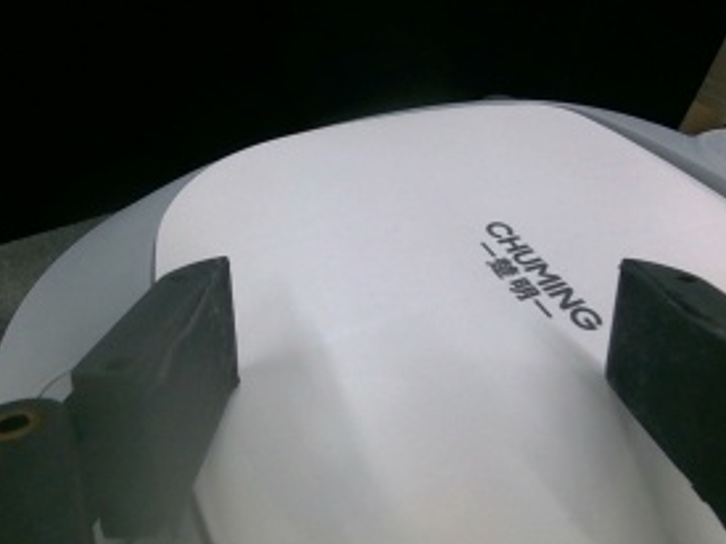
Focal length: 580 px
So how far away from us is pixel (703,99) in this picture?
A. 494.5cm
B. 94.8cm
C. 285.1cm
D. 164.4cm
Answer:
D.
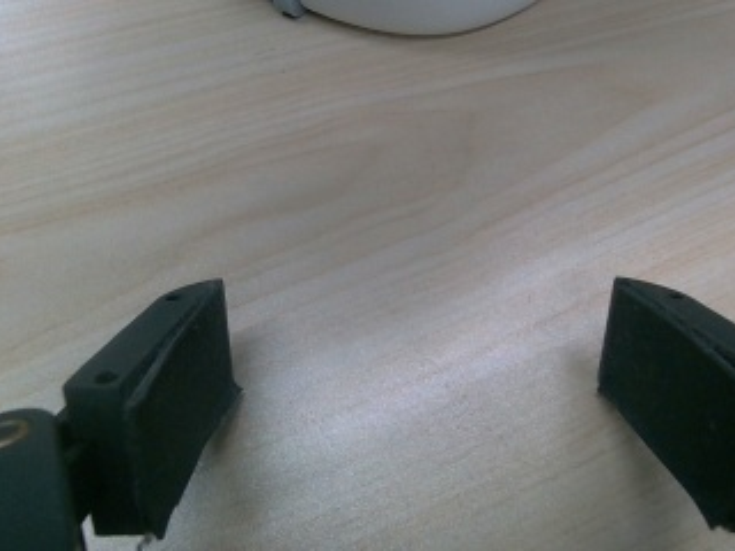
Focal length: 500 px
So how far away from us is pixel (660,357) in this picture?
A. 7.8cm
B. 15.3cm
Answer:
A.
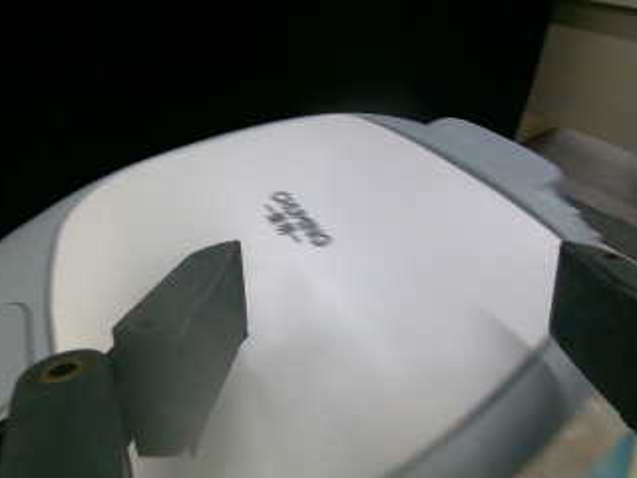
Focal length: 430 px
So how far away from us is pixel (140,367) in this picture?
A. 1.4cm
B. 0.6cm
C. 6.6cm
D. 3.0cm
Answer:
C.
